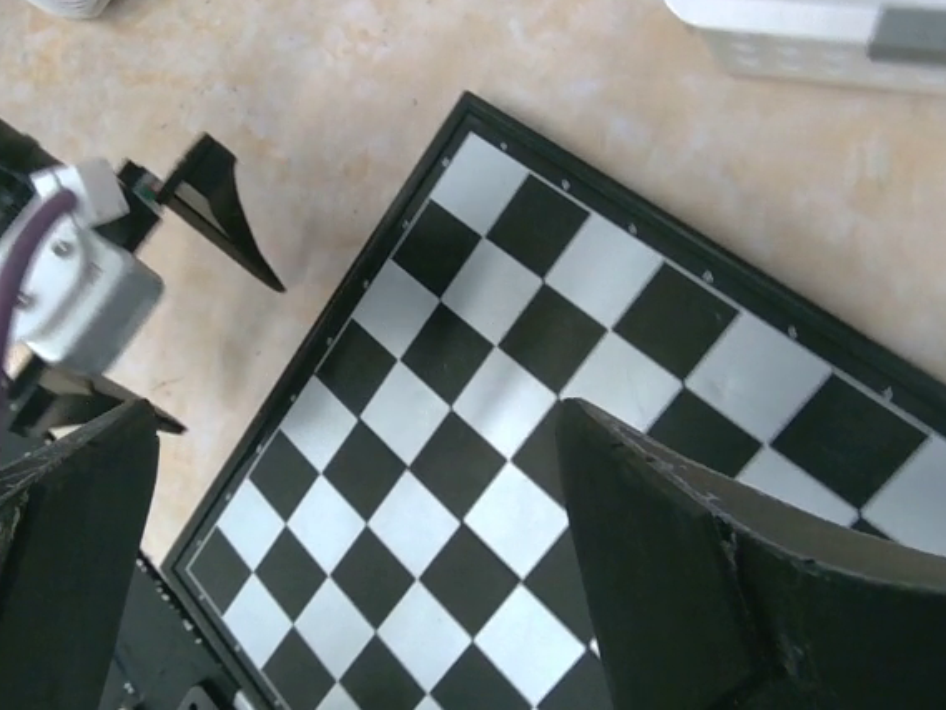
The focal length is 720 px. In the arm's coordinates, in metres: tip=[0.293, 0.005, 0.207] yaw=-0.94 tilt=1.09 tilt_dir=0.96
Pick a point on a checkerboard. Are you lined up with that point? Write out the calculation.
Checkerboard: pixel (376, 561)
Spot straight below the gripper: (580, 411)
Gap right in the image ≈ -0.100 m
Gap up in the image ≈ -0.073 m
Image right, in the arm's axes = (cos(yaw), sin(yaw)) = (cos(-0.94), sin(-0.94)) = (0.590, -0.808)
Image up, in the arm's axes = (-sin(yaw), cos(yaw)) = (0.808, 0.590)
Move = gap right × image right + gap up × image up = -0.100 × (0.590, -0.808) + (-0.073) × (0.808, 0.590) = (-0.118, 0.038) m
Target = tip + move = (0.293, 0.005) + (-0.118, 0.038) = (0.175, 0.043) m
Length of the move = √((-0.118)² + 0.038²) = 0.124 m
Lined up (within 0.02 m)? 0.124 ≥ 0.02, so no
